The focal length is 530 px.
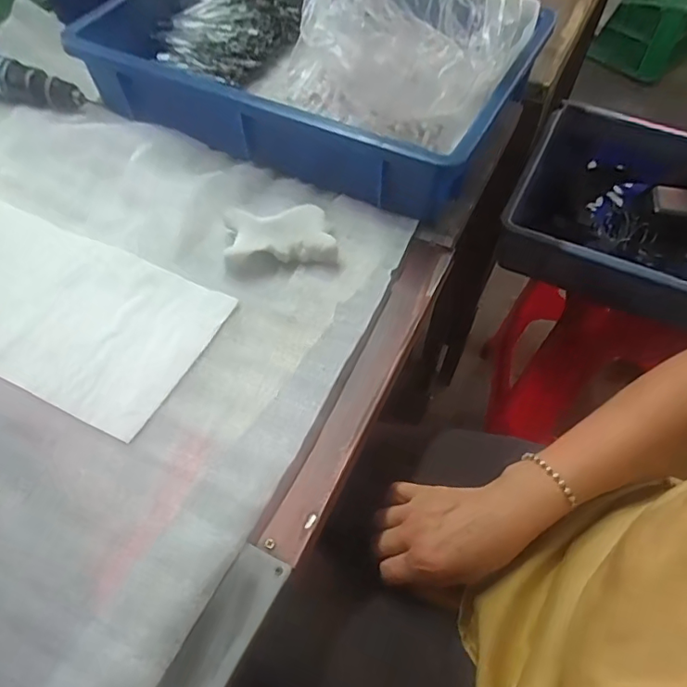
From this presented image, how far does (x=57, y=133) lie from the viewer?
0.605 meters

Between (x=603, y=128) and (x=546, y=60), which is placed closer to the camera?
(x=546, y=60)

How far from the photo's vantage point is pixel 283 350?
1.459 feet

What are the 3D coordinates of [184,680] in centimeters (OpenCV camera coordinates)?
(-9.6, 20.4, 29.0)

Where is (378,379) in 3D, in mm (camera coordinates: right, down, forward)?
(28, 33, 429)

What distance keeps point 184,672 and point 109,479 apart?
0.481ft

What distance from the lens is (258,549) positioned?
0.341 m

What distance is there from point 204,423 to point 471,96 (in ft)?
1.270

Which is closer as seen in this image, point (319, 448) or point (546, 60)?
point (319, 448)

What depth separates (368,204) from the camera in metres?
0.548

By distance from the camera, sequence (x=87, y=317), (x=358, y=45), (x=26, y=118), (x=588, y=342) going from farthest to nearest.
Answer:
1. (x=588, y=342)
2. (x=26, y=118)
3. (x=358, y=45)
4. (x=87, y=317)

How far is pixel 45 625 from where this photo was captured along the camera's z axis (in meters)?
0.308

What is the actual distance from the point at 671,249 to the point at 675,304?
101mm

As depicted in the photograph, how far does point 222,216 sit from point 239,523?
29.4 cm

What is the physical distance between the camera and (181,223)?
52.3 centimetres

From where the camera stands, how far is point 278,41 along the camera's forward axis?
70.3 cm

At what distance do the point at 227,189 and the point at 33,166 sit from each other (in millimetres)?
210

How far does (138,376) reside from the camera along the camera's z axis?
1.408 ft

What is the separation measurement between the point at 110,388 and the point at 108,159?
27.0 centimetres

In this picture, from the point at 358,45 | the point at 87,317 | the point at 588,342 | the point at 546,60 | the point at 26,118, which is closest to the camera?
the point at 87,317

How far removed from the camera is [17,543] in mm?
342

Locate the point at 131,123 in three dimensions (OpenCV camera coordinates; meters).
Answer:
(-0.222, -0.219, 0.605)

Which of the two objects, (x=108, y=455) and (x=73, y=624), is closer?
(x=73, y=624)
